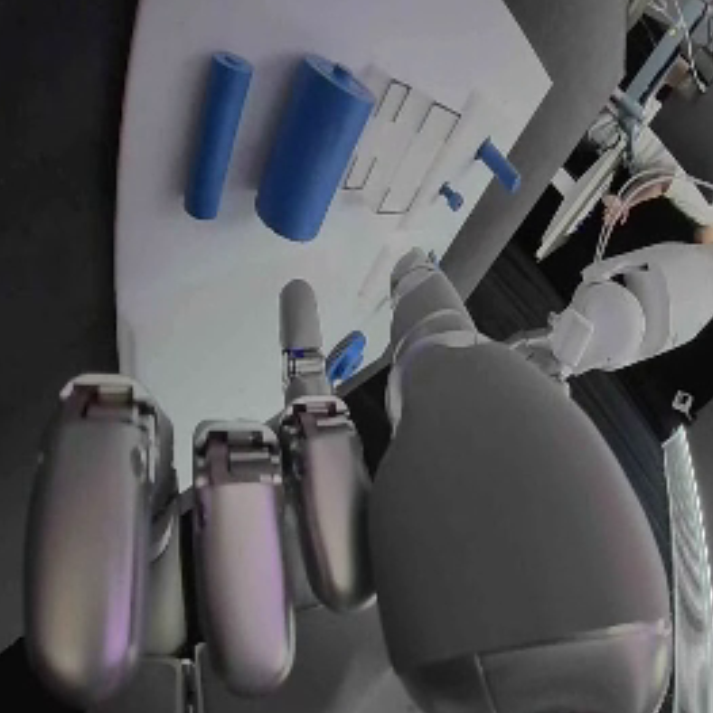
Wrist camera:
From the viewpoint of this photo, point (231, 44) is 104 millimeters away.
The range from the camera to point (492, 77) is 226 millimeters.
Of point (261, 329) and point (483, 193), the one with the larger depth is point (483, 193).
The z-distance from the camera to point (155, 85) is 95 millimeters.
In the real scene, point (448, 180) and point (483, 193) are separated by 158 millimeters, point to point.
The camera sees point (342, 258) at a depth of 264 millimeters.
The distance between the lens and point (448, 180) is 283 millimeters.
